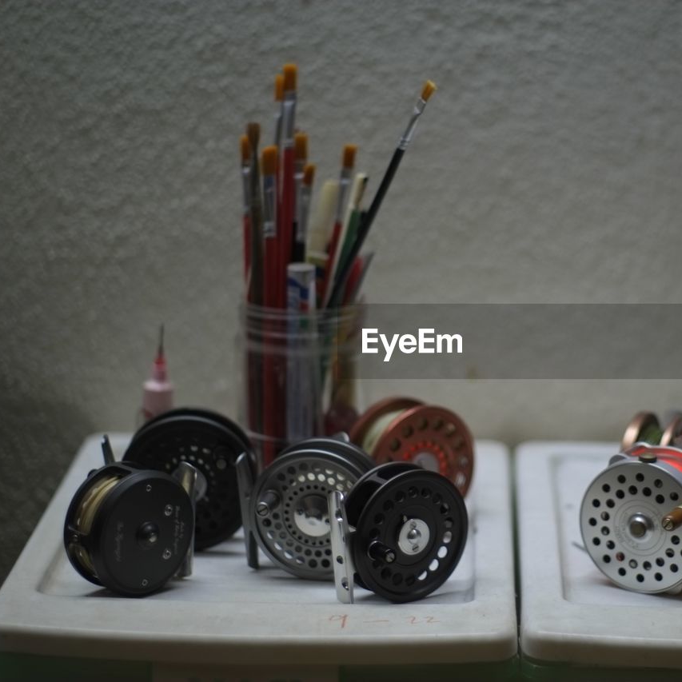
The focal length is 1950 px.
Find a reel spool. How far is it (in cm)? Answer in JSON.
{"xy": [660, 516], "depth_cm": 108.4}
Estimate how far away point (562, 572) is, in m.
1.130
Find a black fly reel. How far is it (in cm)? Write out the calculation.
Location: (132, 526)
Edges: (97, 584), (181, 465)
Size in the image = √((181 − 97)² + (584 − 465)²) = 146 px
Real size ≈ 7.9 cm
Distance = focal length × real size / size in the image = 1950 × 7.9 / 146 = 105.5 cm
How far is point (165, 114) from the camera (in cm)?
128.1
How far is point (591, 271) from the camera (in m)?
1.322
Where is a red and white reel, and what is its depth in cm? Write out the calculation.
Location: (417, 438)
Edges: (360, 416), (472, 458)
Size in the image = √((472 − 360)² + (458 − 416)²) = 120 px
Real size ≈ 7.3 cm
Distance = focal length × real size / size in the image = 1950 × 7.3 / 120 = 118.6 cm
